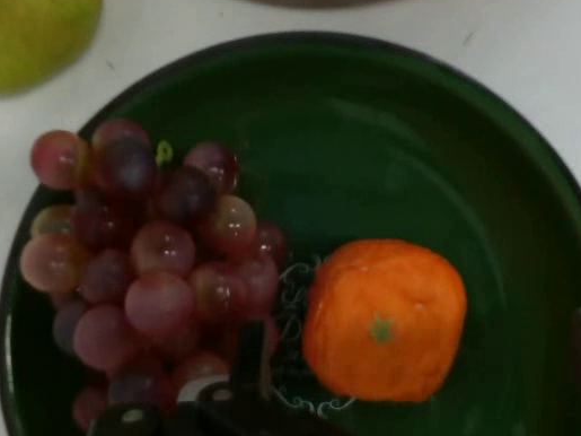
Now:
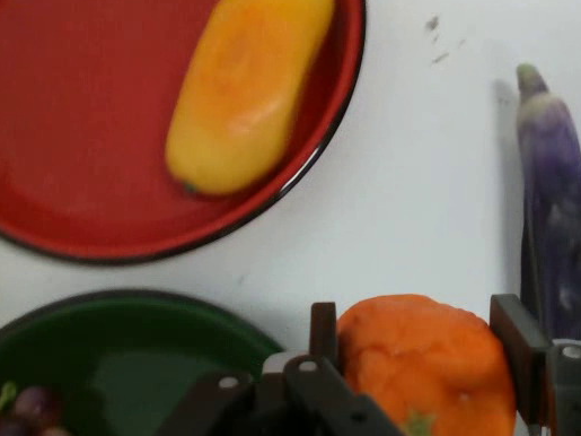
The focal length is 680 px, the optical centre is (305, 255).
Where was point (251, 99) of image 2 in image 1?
out of view
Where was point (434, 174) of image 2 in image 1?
out of view
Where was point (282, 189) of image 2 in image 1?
out of view
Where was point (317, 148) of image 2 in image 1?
out of view
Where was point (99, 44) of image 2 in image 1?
out of view
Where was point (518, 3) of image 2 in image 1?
out of view
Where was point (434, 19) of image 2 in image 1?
out of view
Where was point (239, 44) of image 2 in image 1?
out of view
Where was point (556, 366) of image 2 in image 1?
on the gripper
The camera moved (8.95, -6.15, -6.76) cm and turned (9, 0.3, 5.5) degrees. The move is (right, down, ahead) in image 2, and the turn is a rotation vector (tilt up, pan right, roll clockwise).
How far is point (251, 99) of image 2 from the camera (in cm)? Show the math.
Same point in image 1: out of view, so can't triangulate
Estimated depth ≈ 31.7 cm
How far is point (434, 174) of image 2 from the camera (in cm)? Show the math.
Same point in image 1: out of view, so can't triangulate
Estimated depth ≈ 34.6 cm
